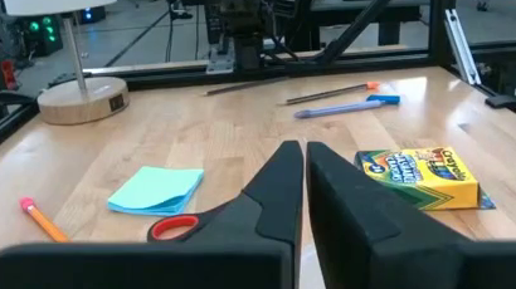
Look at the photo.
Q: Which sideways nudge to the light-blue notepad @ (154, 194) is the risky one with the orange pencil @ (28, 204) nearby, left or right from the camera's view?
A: Left.
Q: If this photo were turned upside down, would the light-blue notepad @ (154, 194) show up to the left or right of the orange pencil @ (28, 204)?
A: Left.
